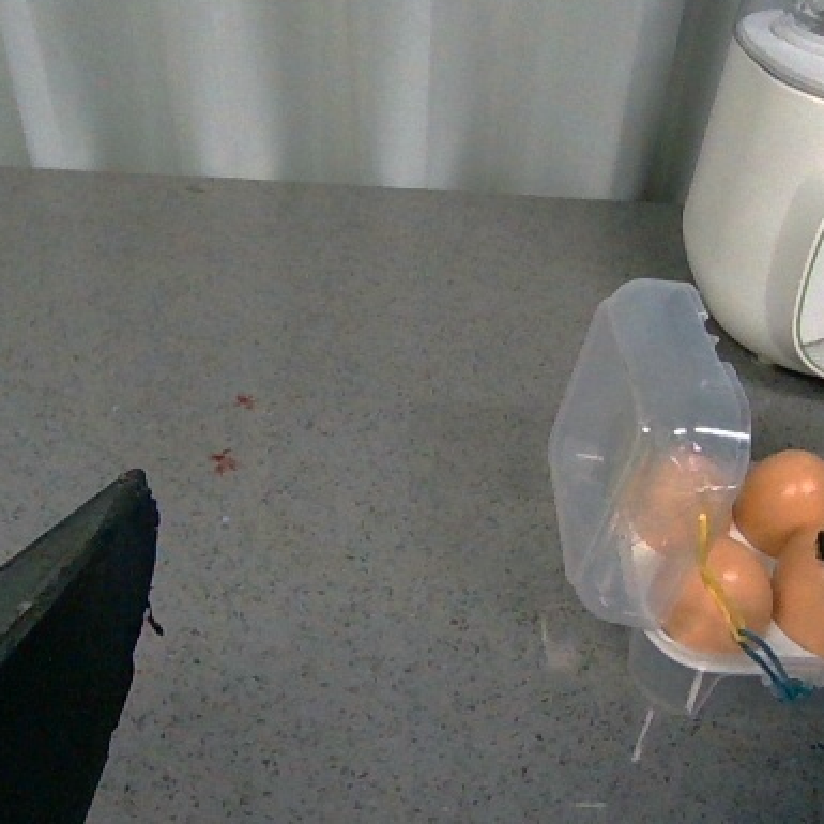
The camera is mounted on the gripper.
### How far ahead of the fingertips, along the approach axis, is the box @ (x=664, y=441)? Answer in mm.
Still 127 mm.

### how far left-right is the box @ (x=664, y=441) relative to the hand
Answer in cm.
For the box @ (x=664, y=441): 6.3 cm to the right.

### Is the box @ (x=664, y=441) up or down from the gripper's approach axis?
In gripper coordinates, the vertical direction toward the box @ (x=664, y=441) is down.

